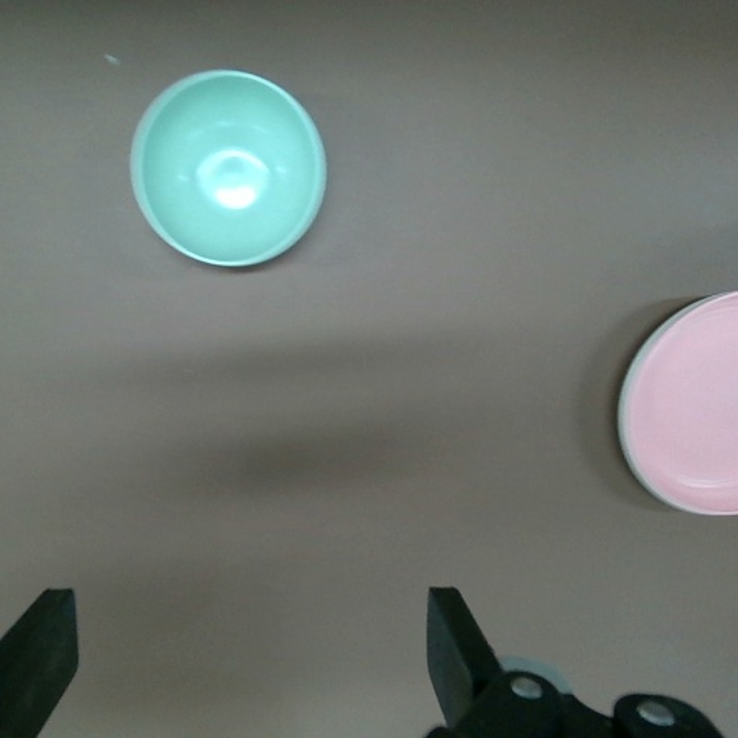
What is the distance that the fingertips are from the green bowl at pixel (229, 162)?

37.5 cm

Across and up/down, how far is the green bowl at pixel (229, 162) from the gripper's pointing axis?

left: 3.7 cm, then up: 20.1 cm

